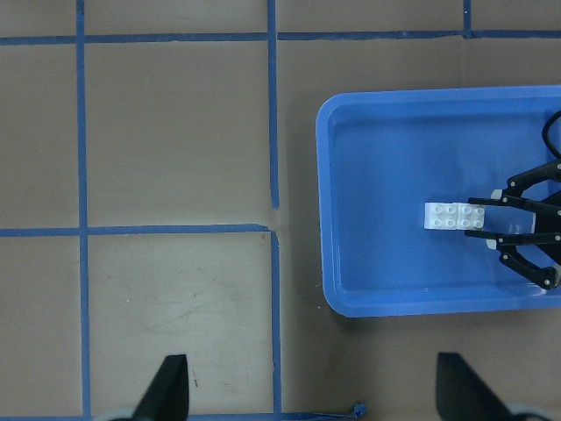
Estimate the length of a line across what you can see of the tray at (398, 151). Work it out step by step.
True size: about 26.2 cm
Opposite edges: (437, 90), (446, 312)
Apparent size = sqrt((446 - 437)^2 + (312 - 90)^2) = 222 px
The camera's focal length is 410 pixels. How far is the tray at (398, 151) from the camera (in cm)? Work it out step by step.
Depth = focal length * true size / apparent size = 410 * 26.2 / 222 = 48.4 cm
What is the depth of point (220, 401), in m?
0.51
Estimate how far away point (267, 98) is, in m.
0.51
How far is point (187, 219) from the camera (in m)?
0.51
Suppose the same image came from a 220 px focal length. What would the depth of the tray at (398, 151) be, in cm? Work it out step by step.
Depth = focal length * true size / apparent size = 220 * 26.2 / 222 = 26.0 cm
